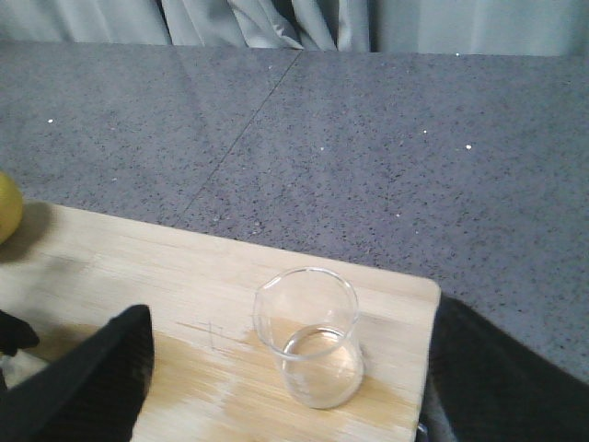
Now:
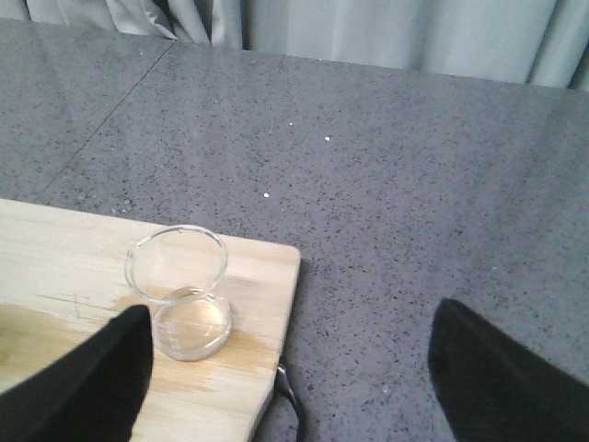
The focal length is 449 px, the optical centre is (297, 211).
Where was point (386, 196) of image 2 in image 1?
[545, 216]
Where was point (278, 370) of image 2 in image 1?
[418, 430]
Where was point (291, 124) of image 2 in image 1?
[425, 132]
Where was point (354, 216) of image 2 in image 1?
[505, 241]
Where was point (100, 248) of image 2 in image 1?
[232, 275]
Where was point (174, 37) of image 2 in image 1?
[301, 47]
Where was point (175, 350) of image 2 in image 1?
[304, 394]
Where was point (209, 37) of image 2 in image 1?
[335, 43]
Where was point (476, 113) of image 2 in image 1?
out of view
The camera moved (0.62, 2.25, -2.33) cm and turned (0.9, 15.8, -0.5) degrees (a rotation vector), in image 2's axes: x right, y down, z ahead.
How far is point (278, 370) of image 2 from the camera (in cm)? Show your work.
Same point in image 1: (418, 430)
Lens distortion: small
Without the rotation = (418, 430) rotated by (-0.9, -15.8, 0.5) degrees = (290, 432)
Disparity in y = 432 - 370 = 62 px
Pixels from centre = 432 - 211 = 221 px
Depth = (focal length * move down - pixels from centre * move ahead) / disparity = (449 * 2.25 - 221 * (-2.33)) / 62 = (1010.25 - (-514.93)) / 62 = 1525.18 / 62 = 24.6 cm
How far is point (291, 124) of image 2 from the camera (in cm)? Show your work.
Same point in image 1: (425, 132)
Lens distortion: small
Without the rotation = (425, 132) rotated by (-0.9, -15.8, 0.5) degrees = (298, 143)
Disparity in y = 143 - 124 = 19 px
Pixels from centre = 143 - 211 = -68 px
Depth = (focal length * move down - pixels from centre * move ahead) / disparity = (449 * 2.25 - (-68) * (-2.33)) / 19 = (1010.25 - 158.44) / 19 = 851.81 / 19 = 44.8 cm
